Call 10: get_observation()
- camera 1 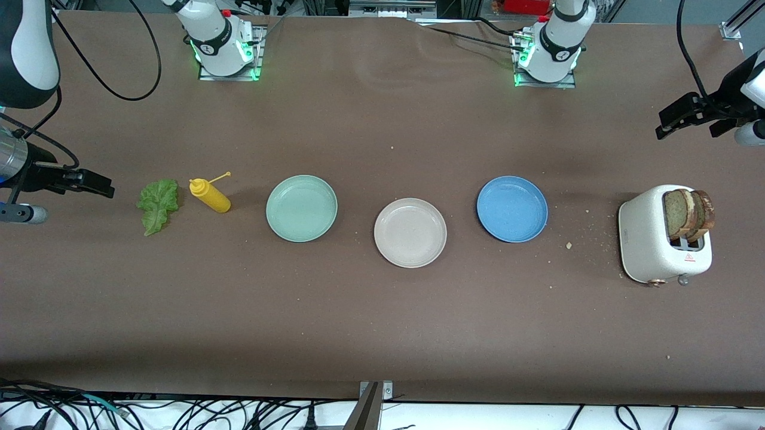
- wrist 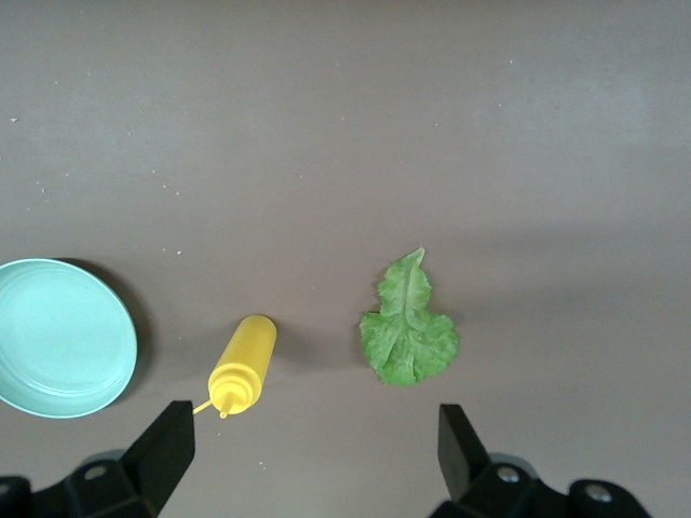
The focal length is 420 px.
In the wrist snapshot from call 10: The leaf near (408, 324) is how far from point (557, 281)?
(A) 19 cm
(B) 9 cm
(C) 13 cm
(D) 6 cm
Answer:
A
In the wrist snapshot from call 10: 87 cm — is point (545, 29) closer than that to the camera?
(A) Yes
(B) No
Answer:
A
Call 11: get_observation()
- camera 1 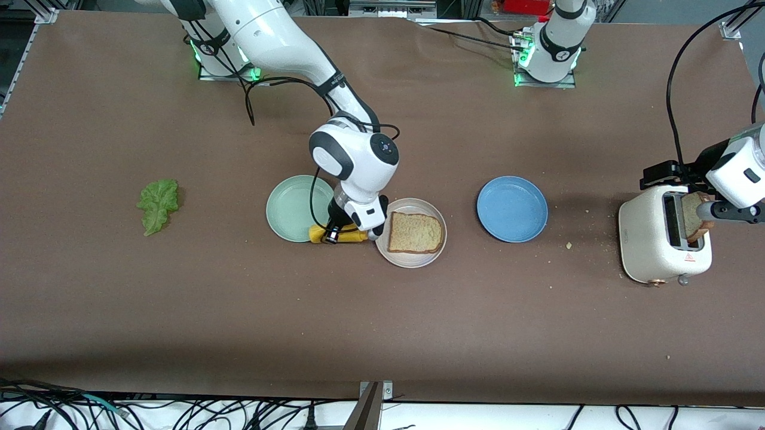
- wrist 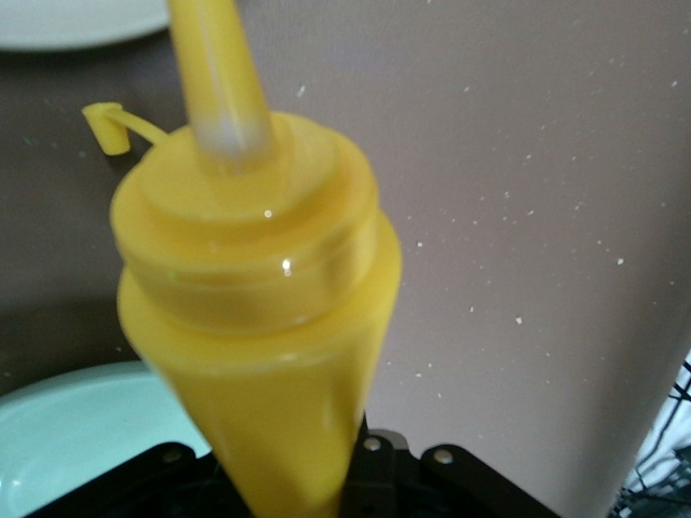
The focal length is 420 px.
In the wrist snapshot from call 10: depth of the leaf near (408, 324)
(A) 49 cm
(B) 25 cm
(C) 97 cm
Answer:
A
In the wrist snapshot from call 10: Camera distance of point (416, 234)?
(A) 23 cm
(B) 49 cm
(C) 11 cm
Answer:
B
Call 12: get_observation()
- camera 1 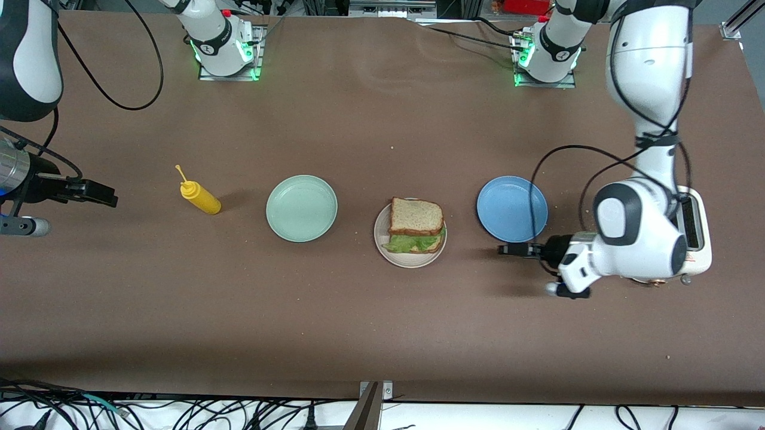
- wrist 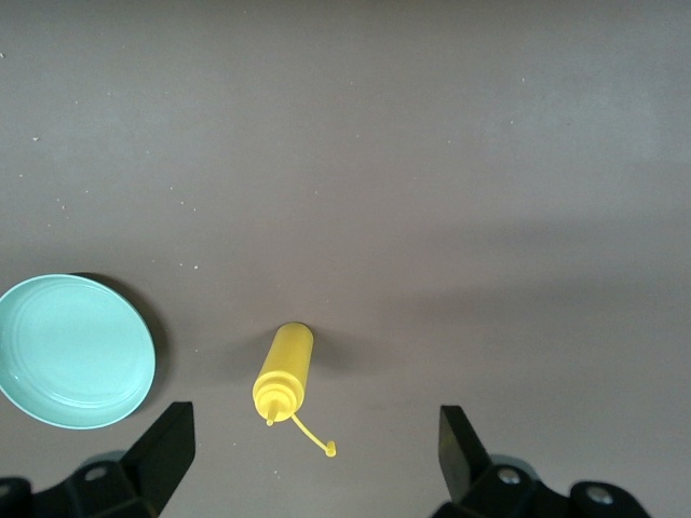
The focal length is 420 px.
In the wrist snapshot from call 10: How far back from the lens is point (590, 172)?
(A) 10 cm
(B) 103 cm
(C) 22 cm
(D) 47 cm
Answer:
D
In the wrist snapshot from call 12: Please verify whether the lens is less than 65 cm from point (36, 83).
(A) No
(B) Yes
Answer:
B
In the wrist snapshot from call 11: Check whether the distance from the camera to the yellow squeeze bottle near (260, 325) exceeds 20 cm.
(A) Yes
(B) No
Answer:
B
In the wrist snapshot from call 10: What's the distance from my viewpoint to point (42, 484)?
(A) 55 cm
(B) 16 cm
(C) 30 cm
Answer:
A
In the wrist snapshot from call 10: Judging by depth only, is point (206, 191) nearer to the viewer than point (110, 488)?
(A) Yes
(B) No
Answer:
B
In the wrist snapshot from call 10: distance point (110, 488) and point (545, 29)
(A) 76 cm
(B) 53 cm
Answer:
B
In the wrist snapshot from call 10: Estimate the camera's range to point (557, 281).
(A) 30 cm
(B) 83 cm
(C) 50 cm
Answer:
C
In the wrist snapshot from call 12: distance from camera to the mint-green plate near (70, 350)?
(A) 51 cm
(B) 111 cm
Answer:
A
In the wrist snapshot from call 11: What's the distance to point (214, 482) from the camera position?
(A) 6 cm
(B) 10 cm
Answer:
B
